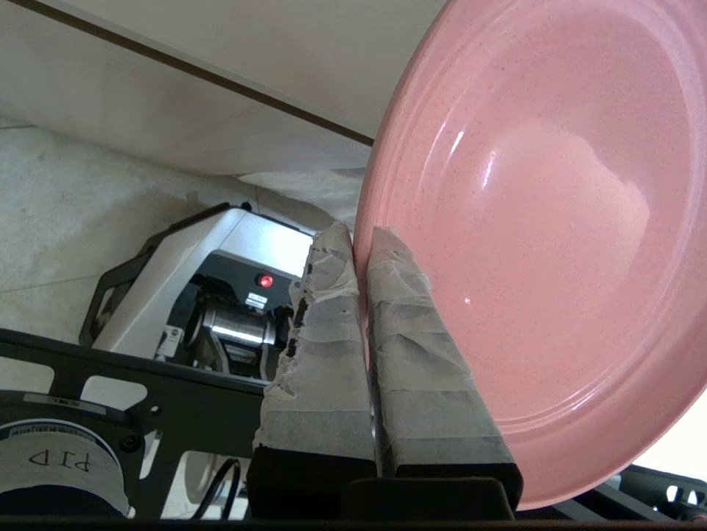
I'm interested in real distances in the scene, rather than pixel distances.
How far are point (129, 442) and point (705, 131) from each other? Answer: 302 mm
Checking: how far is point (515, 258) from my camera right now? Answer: 186 mm
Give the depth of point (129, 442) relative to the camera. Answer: 248 mm
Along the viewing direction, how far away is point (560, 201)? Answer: 187 mm
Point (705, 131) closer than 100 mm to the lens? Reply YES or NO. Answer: NO
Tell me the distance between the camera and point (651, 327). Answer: 214 mm
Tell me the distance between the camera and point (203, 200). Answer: 1080 mm
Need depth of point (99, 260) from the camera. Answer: 994 mm
